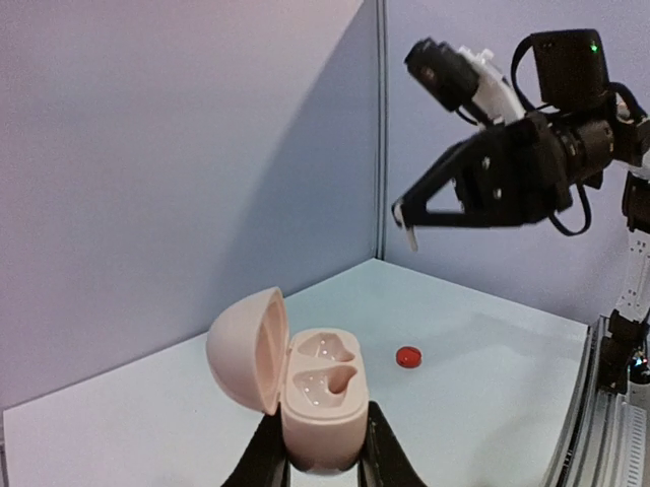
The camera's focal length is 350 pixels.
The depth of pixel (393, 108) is 99.9 cm.
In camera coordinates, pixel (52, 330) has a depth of 47.9 cm.
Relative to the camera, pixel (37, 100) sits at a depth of 39.1 cm.
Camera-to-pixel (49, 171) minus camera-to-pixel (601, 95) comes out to 24.6 cm.
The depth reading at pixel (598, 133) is 20.2 cm.
